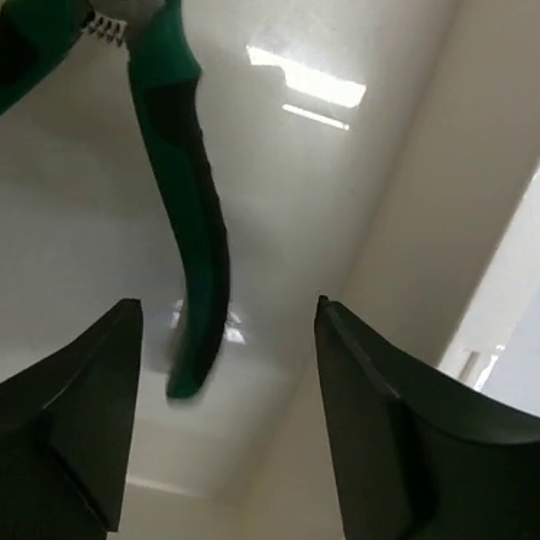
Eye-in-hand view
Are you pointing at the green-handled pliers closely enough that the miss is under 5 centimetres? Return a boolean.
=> false
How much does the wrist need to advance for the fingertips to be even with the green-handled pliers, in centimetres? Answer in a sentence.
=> In the pointing direction, the distance still to close between the jaws and the green-handled pliers is 3.8 centimetres.
